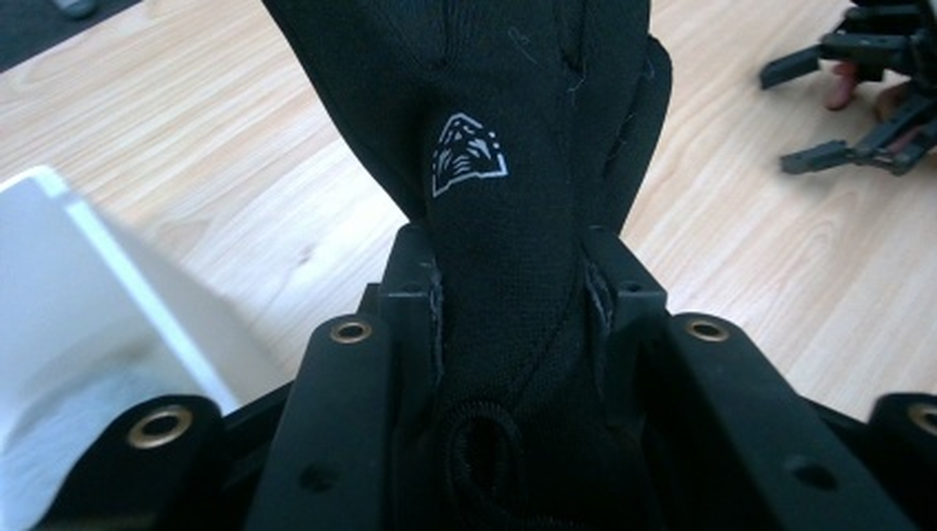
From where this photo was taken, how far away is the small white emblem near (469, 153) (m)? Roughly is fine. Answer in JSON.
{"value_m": 0.10}
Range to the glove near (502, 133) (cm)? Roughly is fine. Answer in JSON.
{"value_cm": 10}
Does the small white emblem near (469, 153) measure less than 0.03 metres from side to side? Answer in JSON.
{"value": true}
